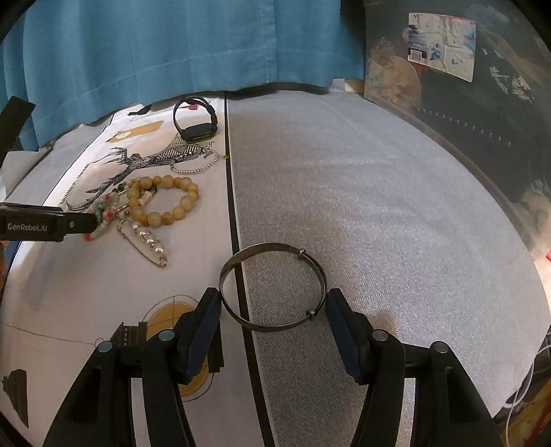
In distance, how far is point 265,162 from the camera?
0.758ft

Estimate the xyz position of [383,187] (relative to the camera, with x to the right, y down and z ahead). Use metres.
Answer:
(0.110, -0.038, 0.204)

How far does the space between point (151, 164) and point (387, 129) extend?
14.27 inches

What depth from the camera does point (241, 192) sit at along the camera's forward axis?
19.4 cm

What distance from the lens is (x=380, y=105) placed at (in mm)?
442

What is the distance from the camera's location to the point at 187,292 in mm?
126

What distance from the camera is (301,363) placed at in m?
0.10

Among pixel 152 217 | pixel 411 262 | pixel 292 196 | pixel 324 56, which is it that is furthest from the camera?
pixel 324 56

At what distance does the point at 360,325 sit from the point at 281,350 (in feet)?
0.16

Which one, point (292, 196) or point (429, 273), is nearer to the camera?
point (429, 273)

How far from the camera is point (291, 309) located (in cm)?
12.1

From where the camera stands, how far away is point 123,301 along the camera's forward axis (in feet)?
0.39

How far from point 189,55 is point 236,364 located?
536 millimetres

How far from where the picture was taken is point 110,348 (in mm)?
55

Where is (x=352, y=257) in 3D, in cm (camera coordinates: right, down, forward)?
(5.3, 2.3, 14.5)

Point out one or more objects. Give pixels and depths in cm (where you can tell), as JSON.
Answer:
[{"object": "yellow bead bracelet", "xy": [163, 200]}, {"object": "silver bangle", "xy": [271, 285]}, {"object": "grey cloth", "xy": [379, 205], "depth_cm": 18.4}, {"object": "blue curtain", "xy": [163, 43]}]

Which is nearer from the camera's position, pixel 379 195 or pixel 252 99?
pixel 379 195

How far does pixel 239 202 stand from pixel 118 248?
112 millimetres
